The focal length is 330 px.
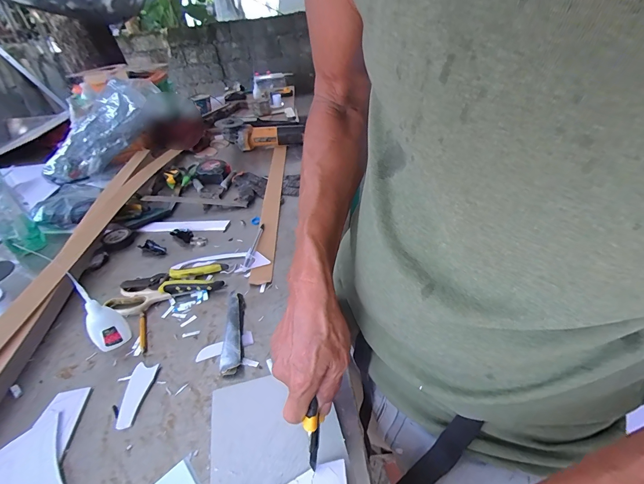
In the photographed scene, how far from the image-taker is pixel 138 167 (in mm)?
907

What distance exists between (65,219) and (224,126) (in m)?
0.496

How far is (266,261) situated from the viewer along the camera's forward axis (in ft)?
1.953

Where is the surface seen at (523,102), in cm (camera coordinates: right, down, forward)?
(8.9, -6.1, 14.6)

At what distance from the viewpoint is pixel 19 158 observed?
1139mm

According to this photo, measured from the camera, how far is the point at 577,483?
0.645 feet

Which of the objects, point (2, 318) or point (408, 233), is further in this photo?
point (2, 318)

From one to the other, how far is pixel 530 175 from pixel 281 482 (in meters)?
0.343

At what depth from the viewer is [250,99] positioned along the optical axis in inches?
62.95

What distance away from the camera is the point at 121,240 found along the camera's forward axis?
0.685 metres

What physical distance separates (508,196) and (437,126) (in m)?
0.054

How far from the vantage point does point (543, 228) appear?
0.538 feet

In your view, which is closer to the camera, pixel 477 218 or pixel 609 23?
pixel 609 23

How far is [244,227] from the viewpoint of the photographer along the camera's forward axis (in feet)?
2.330

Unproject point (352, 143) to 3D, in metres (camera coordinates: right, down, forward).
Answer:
(0.035, -0.111, 0.377)

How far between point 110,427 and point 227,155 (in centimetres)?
85.8

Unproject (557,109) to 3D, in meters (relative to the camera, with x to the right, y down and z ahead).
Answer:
(0.098, -0.055, 0.138)

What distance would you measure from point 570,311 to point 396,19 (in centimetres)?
18.7

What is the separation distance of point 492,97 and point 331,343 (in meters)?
0.230

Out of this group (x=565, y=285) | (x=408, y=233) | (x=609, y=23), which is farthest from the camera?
(x=408, y=233)

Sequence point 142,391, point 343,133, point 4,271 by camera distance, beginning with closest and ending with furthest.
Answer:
point 343,133 → point 142,391 → point 4,271

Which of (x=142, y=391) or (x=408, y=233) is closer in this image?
(x=408, y=233)

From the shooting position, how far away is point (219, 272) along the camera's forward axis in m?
0.591
